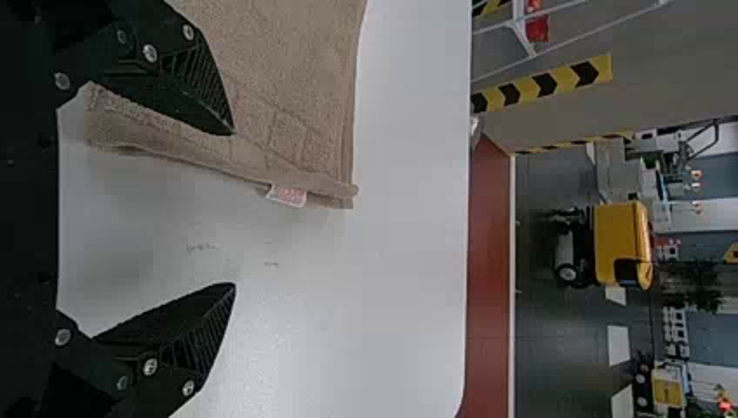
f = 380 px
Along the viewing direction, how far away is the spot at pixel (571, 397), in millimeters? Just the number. 3728
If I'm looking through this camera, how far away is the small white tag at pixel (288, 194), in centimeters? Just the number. 24.5
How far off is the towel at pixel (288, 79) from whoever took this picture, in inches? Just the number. 10.2
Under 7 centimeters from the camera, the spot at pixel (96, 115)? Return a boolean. false
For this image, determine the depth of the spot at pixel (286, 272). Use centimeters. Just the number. 25.5
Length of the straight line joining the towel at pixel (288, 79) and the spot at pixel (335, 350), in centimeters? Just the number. 19.9
